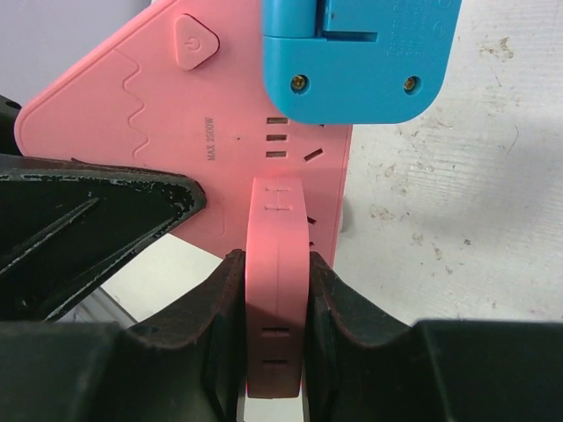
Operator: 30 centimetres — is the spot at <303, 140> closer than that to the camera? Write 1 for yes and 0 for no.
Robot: 1
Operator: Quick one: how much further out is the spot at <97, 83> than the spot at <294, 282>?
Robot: 2.1 centimetres
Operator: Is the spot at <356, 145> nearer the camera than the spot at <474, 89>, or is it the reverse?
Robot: the spot at <474, 89>
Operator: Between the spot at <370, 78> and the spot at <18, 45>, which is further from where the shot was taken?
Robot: the spot at <18, 45>
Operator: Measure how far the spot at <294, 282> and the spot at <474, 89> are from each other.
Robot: 22.5 centimetres
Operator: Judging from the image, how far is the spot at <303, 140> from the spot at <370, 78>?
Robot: 3.5 centimetres
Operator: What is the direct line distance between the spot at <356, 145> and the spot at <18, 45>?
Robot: 48.4 centimetres
